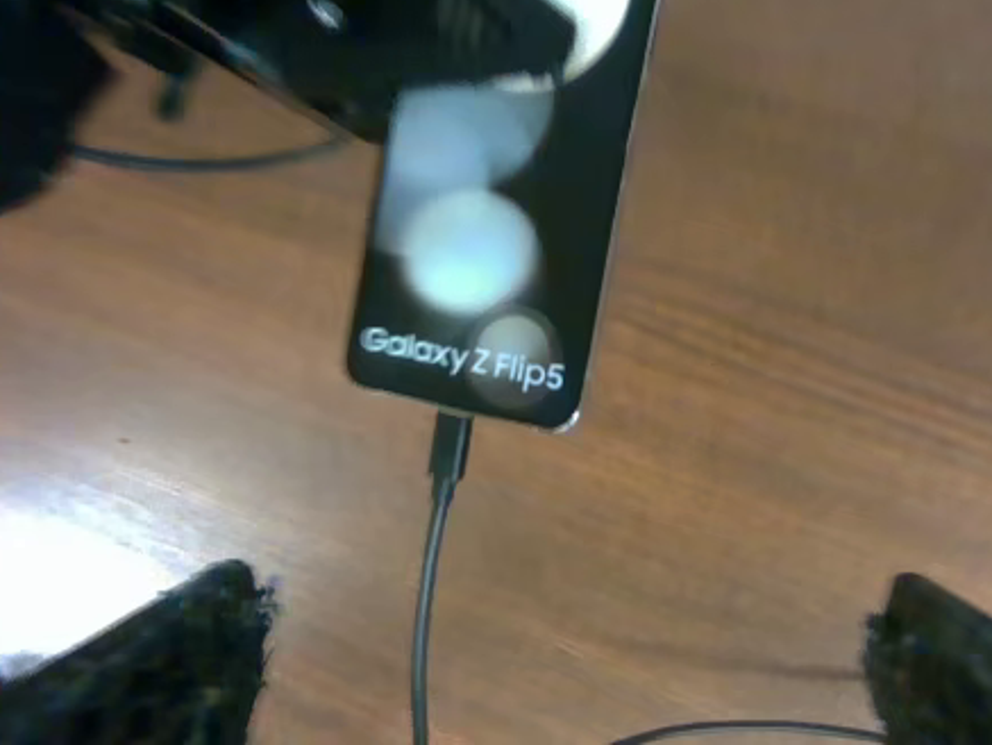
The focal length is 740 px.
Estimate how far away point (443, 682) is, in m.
0.396
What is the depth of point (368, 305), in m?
0.208
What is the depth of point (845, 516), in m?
0.381
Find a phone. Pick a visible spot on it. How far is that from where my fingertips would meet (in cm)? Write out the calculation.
Where the fingertips would meet: pixel (575, 605), depth ≈ 9.5 cm
Phone: pixel (489, 237), depth ≈ 20.0 cm
Ahead = object depth - fingertip depth = 20.0 - 9.5 = 10.5 cm
Right of the fingertips ≈ -2.4 cm
Down from the fingertips ≈ -6.1 cm
Distance = sqrt(ahead^2 + right^2 + down^2) = sqrt(10.5^2 + (-2.4)^2 + (-6.1)^2) = 12.4 cm
